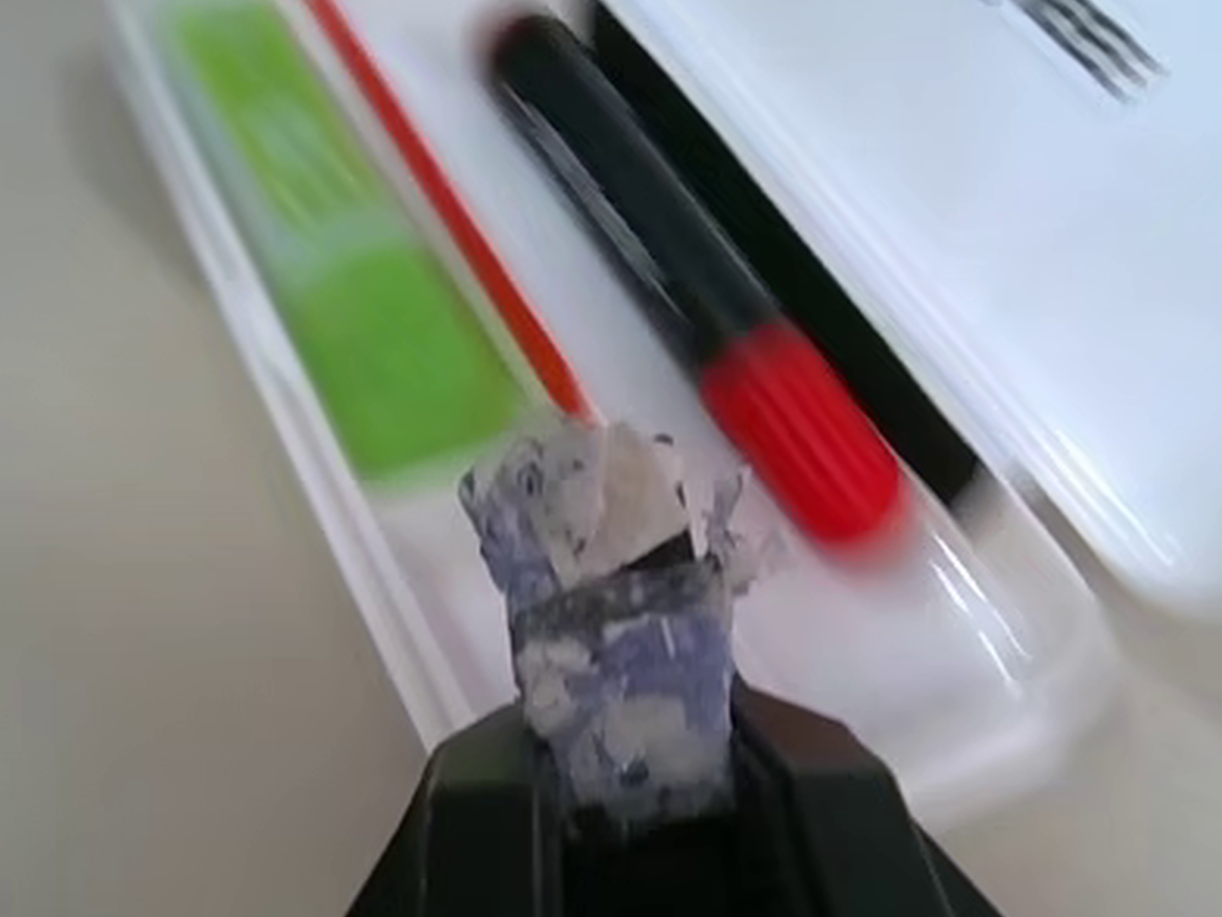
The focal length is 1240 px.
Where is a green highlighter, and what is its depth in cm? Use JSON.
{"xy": [413, 378], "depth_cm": 20.4}
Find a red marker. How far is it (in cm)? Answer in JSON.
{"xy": [774, 394], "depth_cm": 19.5}
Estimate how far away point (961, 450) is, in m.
0.200
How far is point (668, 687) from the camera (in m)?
0.082
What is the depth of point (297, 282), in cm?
21.6
